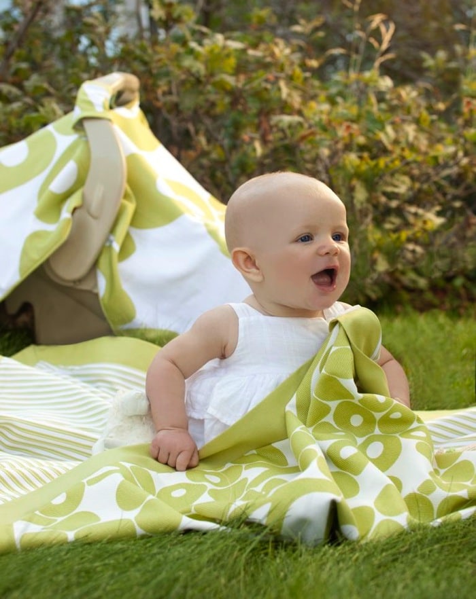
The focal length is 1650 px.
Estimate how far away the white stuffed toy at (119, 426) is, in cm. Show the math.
Edges: (123, 391), (123, 447)
Physical size ≈ 6.3 cm
Apparent size = 447 - 391 = 56 px
Distance = focal length * physical size / apparent size = 1650 * 6.3 / 56 = 185.6 cm
